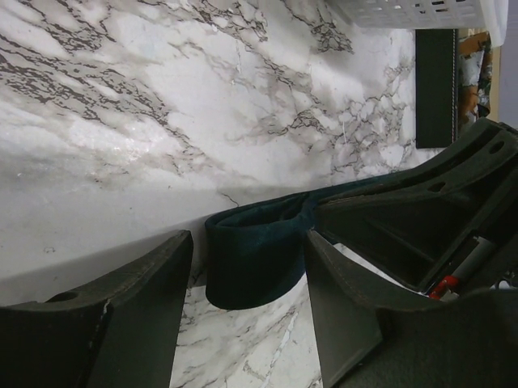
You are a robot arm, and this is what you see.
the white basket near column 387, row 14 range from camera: 235 millimeters
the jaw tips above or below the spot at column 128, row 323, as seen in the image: Above
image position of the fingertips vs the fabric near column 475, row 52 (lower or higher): Lower
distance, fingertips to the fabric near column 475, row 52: 410 millimeters
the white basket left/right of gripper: Right
